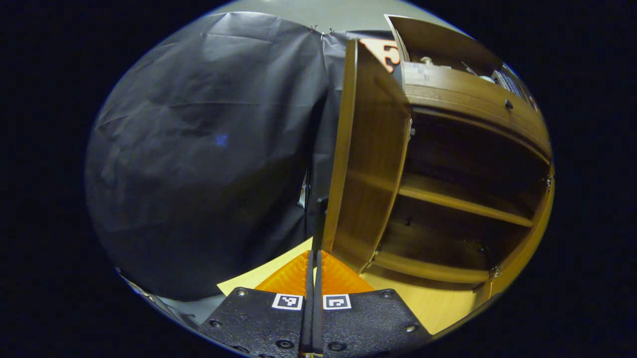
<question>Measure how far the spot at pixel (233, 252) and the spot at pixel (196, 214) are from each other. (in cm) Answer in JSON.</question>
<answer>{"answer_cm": 25.5}</answer>
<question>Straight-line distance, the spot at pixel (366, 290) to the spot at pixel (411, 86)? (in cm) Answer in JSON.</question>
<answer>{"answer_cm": 38.7}</answer>
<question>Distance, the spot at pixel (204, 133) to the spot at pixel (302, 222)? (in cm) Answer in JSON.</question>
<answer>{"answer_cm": 62.8}</answer>
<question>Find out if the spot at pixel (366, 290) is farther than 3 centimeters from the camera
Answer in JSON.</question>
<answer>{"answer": true}</answer>
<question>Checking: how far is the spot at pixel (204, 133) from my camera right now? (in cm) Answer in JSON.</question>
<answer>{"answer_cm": 36.2}</answer>
